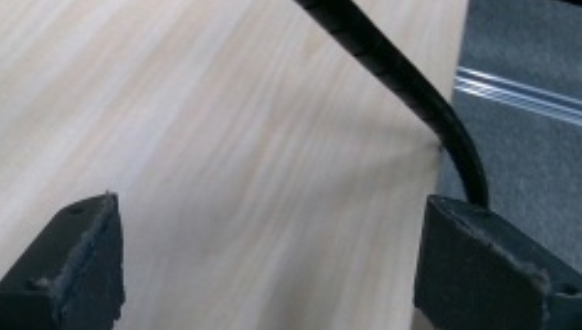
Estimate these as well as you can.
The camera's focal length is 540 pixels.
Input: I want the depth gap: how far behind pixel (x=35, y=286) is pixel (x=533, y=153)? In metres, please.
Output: 1.130 m
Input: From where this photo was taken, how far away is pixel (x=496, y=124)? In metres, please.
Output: 1.242 m
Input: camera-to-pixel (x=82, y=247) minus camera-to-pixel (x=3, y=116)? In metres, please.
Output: -0.127 m
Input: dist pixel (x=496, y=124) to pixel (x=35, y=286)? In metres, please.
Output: 1.273 m
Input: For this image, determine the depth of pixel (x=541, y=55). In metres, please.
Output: 1.436 m
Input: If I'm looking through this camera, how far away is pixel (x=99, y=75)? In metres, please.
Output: 0.228 m
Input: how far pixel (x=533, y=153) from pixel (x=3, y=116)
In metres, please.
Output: 1.169 m
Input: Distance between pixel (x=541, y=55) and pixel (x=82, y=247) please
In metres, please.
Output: 1.531 m
